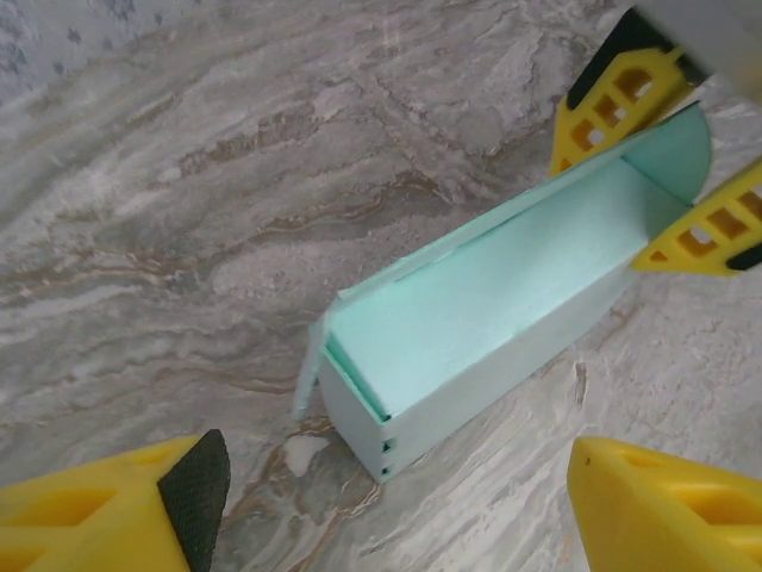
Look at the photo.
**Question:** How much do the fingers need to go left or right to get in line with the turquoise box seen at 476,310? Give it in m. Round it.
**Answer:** Right: 0.03m

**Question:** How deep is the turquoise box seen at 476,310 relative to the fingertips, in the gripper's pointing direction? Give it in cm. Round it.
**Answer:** 7cm

